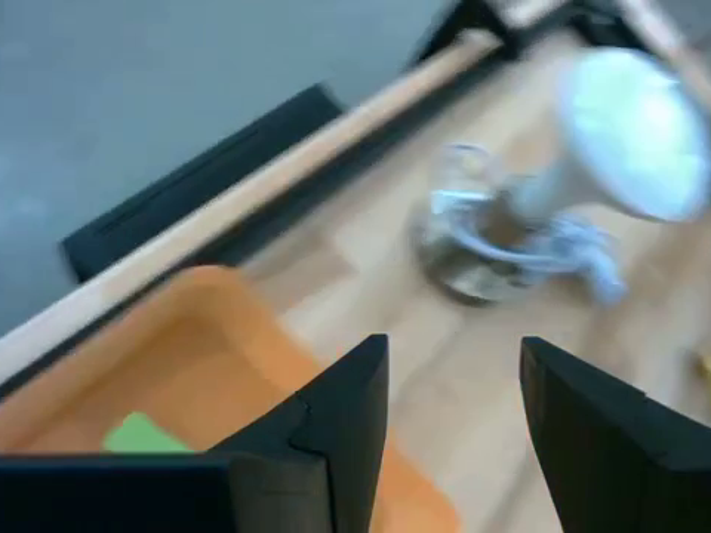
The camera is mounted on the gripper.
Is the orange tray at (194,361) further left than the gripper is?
yes
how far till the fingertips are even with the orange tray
approx. 0.138 m
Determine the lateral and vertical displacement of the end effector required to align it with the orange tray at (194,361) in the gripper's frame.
left: 0.133 m / down: 0.085 m
